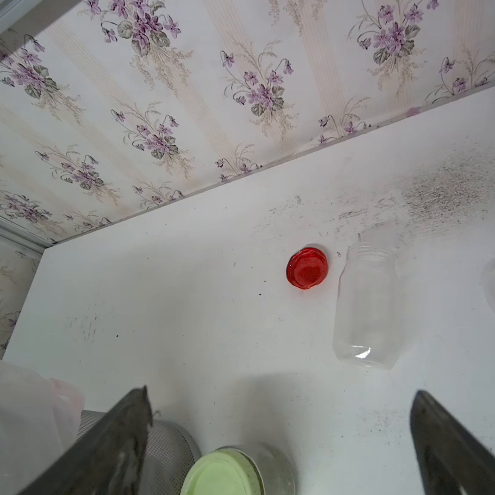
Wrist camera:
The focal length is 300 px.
Is the sign of range_to(the pale green lid at <222, 478>) minus range_to(the red lid at <306, 270>) negative or positive?
negative

In standard pixel coordinates, does the pale green lid at <222, 478> have a larger x-coordinate than the red lid at <306, 270>?
no

Interpolating halfway from the red lid at <306, 270> toward the pale green lid at <222, 478>, is the new point to the right or left of where you started?
left

